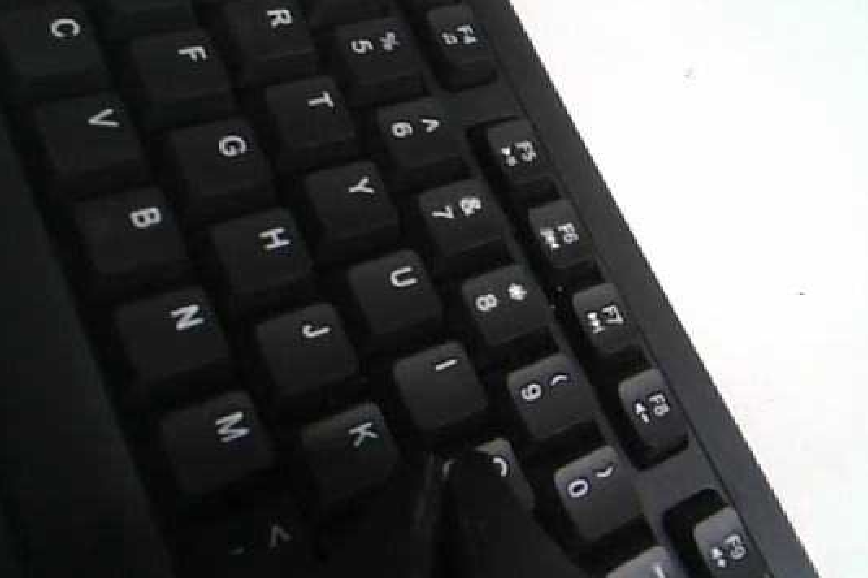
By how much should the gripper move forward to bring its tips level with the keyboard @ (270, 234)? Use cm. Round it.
4 cm
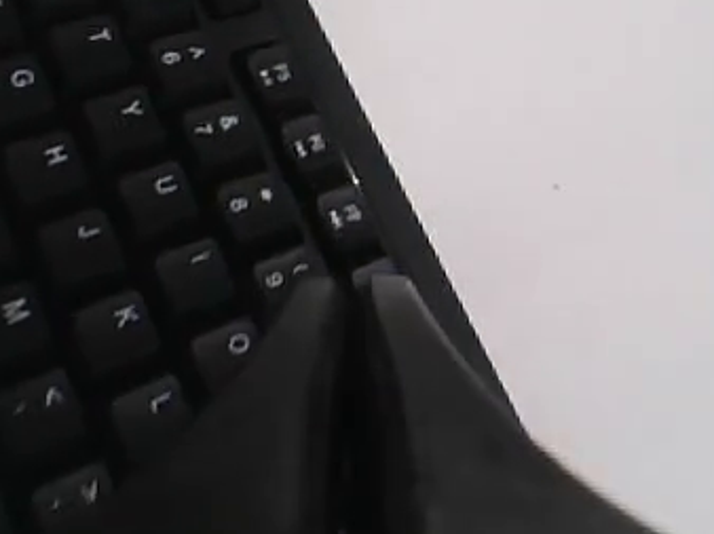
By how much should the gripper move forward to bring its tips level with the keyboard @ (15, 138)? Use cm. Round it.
10 cm
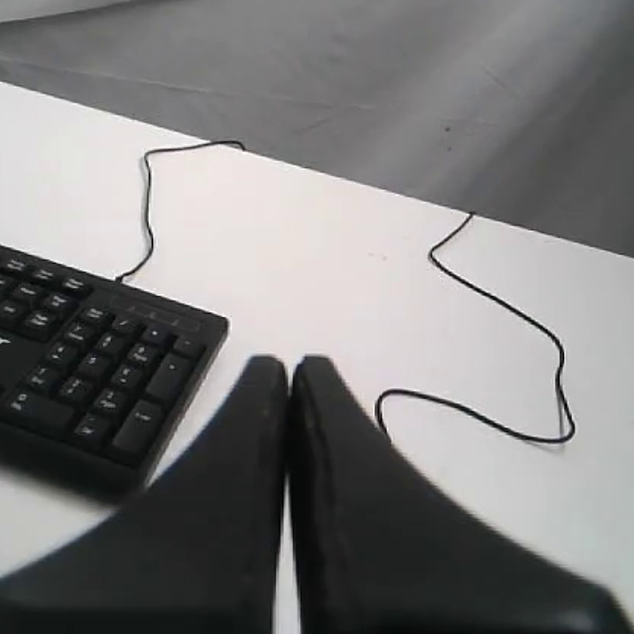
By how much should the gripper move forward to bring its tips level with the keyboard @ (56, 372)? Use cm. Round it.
24 cm
